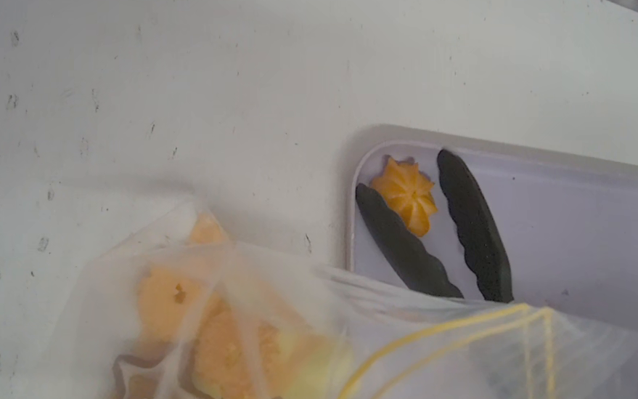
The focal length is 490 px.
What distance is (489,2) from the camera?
0.389 meters

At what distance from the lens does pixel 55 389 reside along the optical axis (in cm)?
22.3

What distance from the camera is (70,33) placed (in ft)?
0.878

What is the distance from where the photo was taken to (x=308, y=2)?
330 mm

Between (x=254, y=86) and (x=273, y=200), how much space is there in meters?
0.068

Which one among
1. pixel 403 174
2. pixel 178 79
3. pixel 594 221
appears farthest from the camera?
pixel 594 221

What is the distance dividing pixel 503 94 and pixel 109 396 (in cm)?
32.0

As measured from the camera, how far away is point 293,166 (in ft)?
0.966

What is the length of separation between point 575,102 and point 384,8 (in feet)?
0.549

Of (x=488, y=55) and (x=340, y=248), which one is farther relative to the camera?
(x=488, y=55)

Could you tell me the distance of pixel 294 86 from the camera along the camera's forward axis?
30.9 centimetres

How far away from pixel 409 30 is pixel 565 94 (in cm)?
13.7

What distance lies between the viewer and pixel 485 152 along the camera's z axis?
34.3cm

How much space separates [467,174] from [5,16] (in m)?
0.278

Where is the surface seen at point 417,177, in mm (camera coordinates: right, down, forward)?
(62, -12, 314)

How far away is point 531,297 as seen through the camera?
331 mm

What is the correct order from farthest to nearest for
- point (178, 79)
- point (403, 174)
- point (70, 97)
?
point (403, 174) > point (178, 79) > point (70, 97)

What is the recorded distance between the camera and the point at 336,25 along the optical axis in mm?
333

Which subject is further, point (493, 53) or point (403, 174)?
point (493, 53)

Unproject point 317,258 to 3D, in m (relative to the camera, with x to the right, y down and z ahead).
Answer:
(-0.001, 0.033, 0.284)

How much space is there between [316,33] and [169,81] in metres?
0.102

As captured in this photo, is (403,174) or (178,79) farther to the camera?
(403,174)

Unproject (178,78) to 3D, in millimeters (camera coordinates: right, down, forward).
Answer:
(-82, -65, 283)
